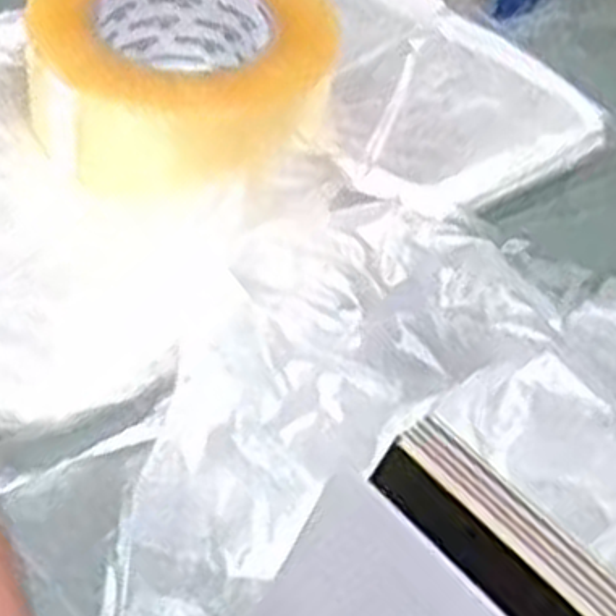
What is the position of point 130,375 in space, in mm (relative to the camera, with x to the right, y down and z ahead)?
(-67, 26, 479)

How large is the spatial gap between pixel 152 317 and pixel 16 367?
0.055 meters

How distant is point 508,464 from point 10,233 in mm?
235

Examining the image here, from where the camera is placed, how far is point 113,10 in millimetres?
585

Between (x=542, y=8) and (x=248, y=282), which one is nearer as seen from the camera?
(x=248, y=282)

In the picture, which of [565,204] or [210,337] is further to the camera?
[565,204]

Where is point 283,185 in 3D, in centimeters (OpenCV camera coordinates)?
(-0.9, -4.6, 48.8)

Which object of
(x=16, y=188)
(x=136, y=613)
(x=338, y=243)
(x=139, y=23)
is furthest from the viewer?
(x=139, y=23)

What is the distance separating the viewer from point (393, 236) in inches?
18.56

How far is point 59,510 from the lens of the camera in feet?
1.491

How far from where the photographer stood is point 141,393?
1.570 feet

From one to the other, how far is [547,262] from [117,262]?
0.175 m

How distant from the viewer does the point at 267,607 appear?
0.815 feet

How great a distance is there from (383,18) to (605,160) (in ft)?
0.440

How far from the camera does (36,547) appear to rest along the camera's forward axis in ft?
1.455

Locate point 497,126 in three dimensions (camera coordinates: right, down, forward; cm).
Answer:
(8.8, -8.5, 61.6)

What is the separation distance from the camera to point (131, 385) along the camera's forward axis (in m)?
0.479

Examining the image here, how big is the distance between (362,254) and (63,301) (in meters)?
0.119

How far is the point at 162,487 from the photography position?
1.506 feet

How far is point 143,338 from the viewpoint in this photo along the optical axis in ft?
1.593

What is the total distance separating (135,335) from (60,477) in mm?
62

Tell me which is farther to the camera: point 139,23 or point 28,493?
point 139,23

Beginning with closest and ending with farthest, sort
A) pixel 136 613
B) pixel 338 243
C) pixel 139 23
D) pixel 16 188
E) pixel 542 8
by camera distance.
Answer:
pixel 136 613 < pixel 338 243 < pixel 16 188 < pixel 139 23 < pixel 542 8
